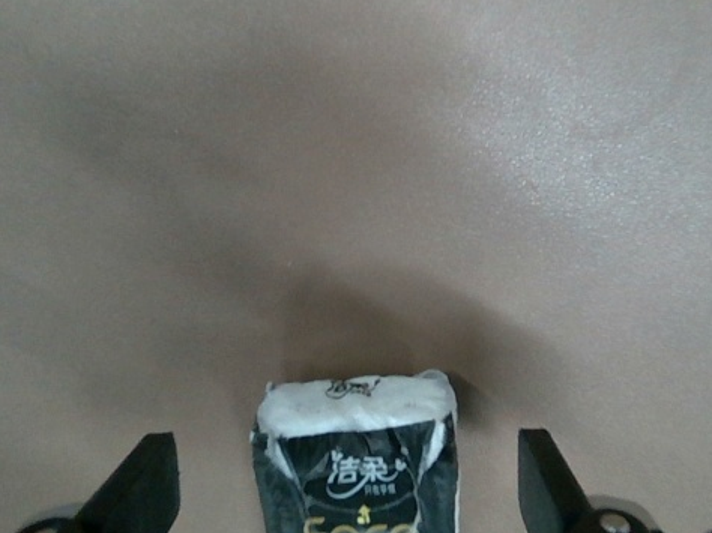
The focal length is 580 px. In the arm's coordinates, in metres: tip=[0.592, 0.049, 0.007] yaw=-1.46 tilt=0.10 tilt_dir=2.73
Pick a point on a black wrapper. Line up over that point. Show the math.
Black wrapper: pixel (356, 487)
Going straight down, the gripper lands at: (348, 442)
Gap right in the picture ≈ 0.004 m
Gap up in the picture ≈ 0.004 m
Picture right, in the arm's axes = (cos(yaw), sin(yaw)) = (cos(-1.46), sin(-1.46)) = (0.111, -0.994)
Picture up, in the arm's axes = (-sin(yaw), cos(yaw)) = (0.994, 0.111)
Move = gap right × picture right + gap up × picture up = 0.004 × (0.111, -0.994) + 0.004 × (0.994, 0.111) = (0.004, -0.004) m
Target = tip + move = (0.592, 0.049) + (0.004, -0.004) = (0.596, 0.045) m
Distance to move = √(0.004² + (-0.004)²) = 0.006 m
Already lined up (within 0.02 m)? 0.006 < 0.02, so yes
